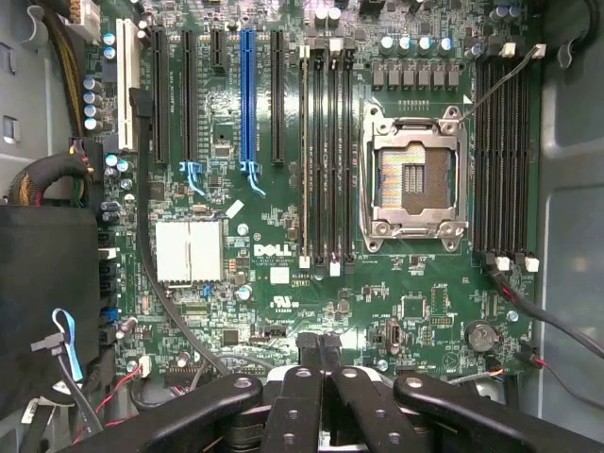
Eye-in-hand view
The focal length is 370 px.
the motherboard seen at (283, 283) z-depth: 27 cm
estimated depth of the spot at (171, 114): 26 cm
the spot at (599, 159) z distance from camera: 22 cm
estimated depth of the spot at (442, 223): 26 cm
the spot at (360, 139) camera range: 26 cm
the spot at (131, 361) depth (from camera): 27 cm
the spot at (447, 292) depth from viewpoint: 27 cm
